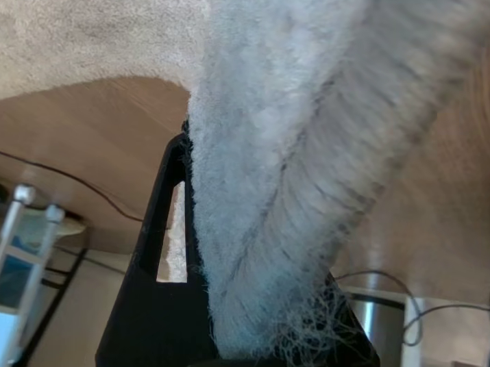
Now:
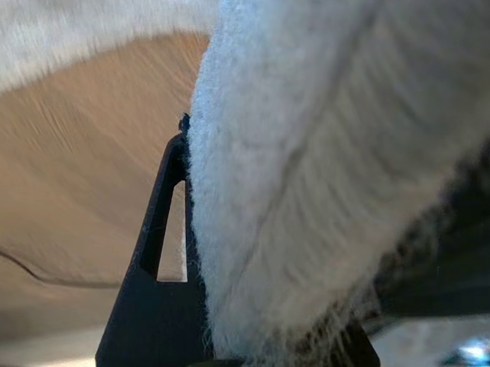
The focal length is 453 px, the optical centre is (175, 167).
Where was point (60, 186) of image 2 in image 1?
[130, 154]
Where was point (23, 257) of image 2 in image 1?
[113, 196]
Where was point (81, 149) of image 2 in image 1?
[140, 132]
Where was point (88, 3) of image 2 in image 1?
[120, 35]
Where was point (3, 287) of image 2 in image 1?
[102, 213]
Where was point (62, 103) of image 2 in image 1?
[117, 98]
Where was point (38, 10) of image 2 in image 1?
[84, 35]
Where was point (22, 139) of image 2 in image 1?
[93, 116]
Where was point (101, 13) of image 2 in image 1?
[132, 43]
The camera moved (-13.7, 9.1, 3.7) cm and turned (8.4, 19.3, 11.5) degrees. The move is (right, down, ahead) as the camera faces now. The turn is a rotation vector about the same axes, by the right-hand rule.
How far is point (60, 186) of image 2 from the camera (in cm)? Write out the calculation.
Same point in image 1: (130, 154)
Lens distortion: small
With the camera's turn undone = (130, 154) rotated by (-8.4, -19.3, -11.5) degrees = (-31, 250)
Parallax in x = -31 - 60 = -91 px
Pixels from centre = -31 - 175 = -206 px
Depth = (focal length * move right - pixels from centre * move ahead) / parallax = (453 * (-13.7) - (-206) * 3.7) / (-91) = (-6206.1 - (-762.2)) / (-91) = -5443.9 / (-91) = 59.8 cm
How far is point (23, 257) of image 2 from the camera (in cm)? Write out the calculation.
Same point in image 1: (113, 196)
Lens distortion: small
With the camera's turn undone = (113, 196) rotated by (-8.4, -19.3, -11.5) degrees = (-44, 301)
Parallax in x = -44 - 23 = -67 px
Pixels from centre = -44 - 175 = -219 px
Depth = (focal length * move right - pixels from centre * move ahead) / parallax = (453 * (-13.7) - (-219) * 3.7) / (-67) = (-6206.1 - (-810.3)) / (-67) = -5395.8 / (-67) = 80.5 cm
